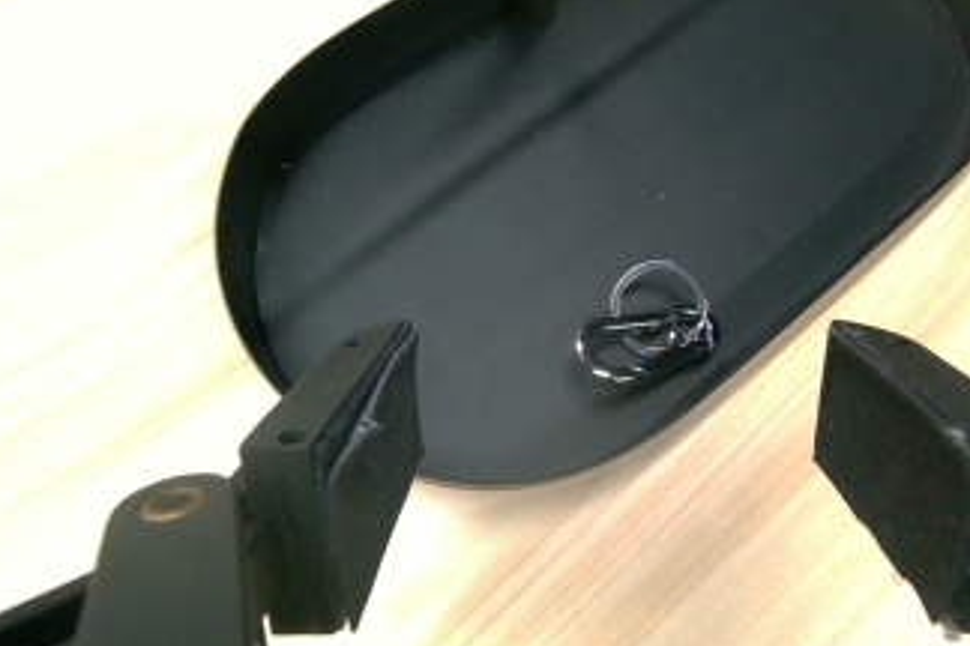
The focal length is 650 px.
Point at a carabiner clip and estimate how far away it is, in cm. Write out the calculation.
Pixel: (642, 336)
Opposite edges: (611, 303), (693, 363)
Apparent size = √((693 - 611)² + (363 - 303)²) = 102 px
Actual size ≈ 3.3 cm
Depth = focal length · actual size / apparent size = 650 · 3.3 / 102 = 21.0 cm
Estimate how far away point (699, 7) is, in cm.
25.3
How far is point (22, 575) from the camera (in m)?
0.171
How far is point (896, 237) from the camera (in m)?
0.232
